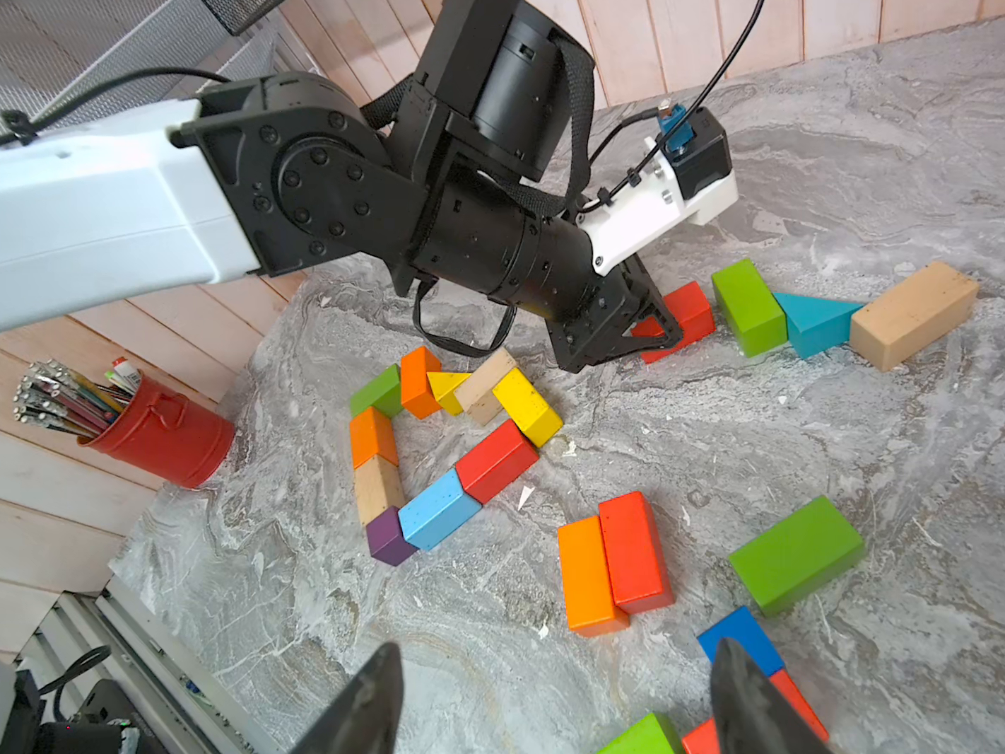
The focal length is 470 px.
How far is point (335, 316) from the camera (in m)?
0.649
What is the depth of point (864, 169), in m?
0.383
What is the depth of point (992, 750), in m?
0.204
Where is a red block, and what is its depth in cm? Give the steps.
Location: (504, 455)
Opposite edges: (464, 489), (525, 437)
Span in the image = √((525 − 464)² + (489 − 437)²) = 80 px
Physical span ≈ 6.0 cm
Distance = focal length × physical span / span in the image = 470 × 6.0 / 80 = 35.2 cm
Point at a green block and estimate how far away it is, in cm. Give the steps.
Location: (810, 547)
Opposite edges: (748, 588), (848, 522)
Span in the image = √((848 − 748)² + (588 − 522)²) = 120 px
Physical span ≈ 6.1 cm
Distance = focal length × physical span / span in the image = 470 × 6.1 / 120 = 23.9 cm
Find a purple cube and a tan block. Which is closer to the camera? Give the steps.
Purple cube: at (391, 550), depth ≈ 37.3 cm
Tan block: at (924, 305), depth ≈ 27.9 cm
Comparison: 27.9 < 37.3
Answer: tan block
